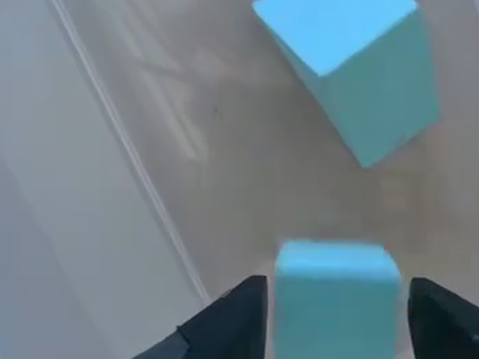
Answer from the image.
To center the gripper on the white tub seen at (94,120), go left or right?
left
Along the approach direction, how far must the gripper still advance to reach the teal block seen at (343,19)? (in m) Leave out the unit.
0.03
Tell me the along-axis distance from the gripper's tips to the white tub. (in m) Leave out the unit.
0.04
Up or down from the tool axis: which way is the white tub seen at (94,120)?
up
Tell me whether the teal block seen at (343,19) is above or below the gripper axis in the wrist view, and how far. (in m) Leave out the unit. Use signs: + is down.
-0.07
